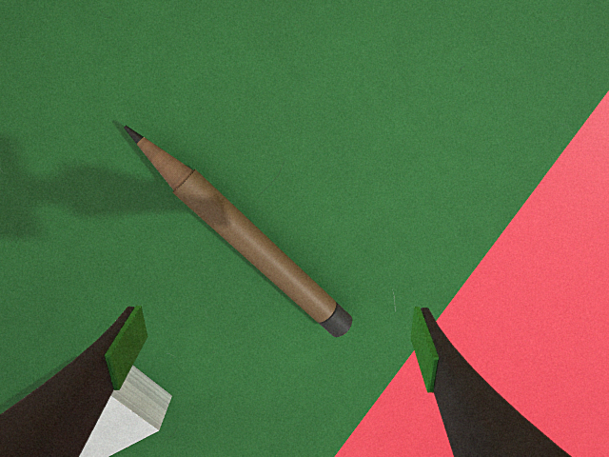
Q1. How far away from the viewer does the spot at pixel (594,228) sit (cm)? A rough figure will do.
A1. approximately 19 cm

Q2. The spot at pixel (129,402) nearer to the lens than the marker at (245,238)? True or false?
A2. false

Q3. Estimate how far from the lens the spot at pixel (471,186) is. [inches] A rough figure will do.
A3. approximately 7 in

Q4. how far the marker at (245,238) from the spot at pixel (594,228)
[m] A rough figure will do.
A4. approximately 0.15 m

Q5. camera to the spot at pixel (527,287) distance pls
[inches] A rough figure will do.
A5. approximately 8 in

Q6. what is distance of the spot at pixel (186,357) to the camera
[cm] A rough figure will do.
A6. approximately 24 cm

